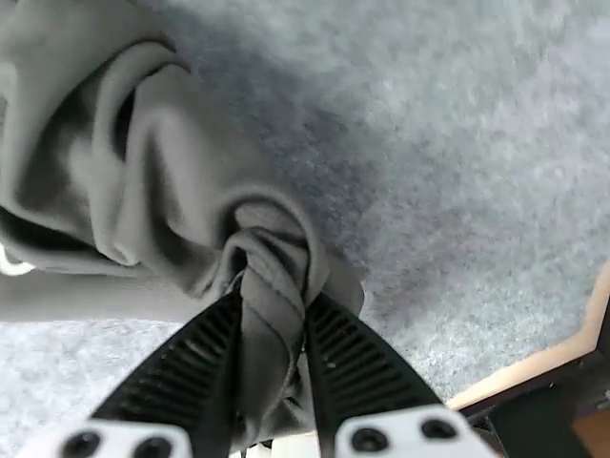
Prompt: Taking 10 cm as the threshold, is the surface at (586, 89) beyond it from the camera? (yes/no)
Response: Yes

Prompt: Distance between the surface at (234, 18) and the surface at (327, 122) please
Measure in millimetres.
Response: Somewhere around 56 mm.

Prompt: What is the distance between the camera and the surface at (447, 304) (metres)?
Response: Roughly 0.219 m from the viewpoint.

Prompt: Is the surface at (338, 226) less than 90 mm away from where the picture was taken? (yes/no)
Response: No

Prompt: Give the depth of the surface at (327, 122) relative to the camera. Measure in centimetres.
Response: The surface at (327, 122) sits about 18.9 cm away.

